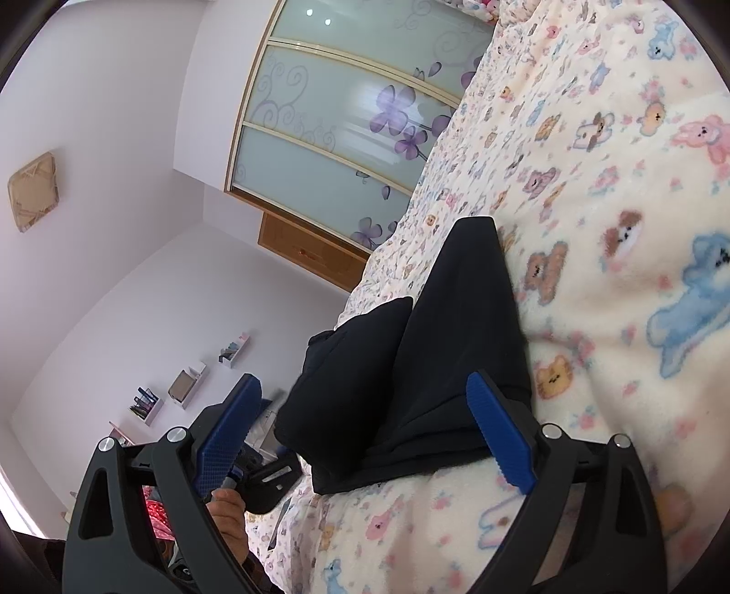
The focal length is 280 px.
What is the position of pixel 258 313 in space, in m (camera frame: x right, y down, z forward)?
(-1.253, 0.182, 3.080)

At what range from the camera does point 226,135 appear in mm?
2176

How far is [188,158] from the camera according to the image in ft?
7.898

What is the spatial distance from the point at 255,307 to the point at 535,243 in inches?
128.80

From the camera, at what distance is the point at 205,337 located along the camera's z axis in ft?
8.426

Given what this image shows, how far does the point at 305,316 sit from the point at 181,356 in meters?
1.534

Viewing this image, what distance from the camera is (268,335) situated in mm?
2957

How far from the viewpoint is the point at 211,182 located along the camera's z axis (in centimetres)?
257.6

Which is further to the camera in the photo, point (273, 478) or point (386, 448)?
point (273, 478)

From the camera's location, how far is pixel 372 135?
78.53 inches

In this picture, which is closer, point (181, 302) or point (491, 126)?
point (491, 126)

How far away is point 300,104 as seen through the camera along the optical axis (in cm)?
193.0

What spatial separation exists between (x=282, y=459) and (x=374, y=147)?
226.6cm

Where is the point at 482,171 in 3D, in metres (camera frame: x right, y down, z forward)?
(0.167, -0.183, 0.358)

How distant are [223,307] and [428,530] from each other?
3257mm

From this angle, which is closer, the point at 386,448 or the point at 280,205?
the point at 386,448

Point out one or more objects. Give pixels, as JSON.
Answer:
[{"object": "black pants", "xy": [437, 347]}]

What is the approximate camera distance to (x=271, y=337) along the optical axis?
294.1 cm
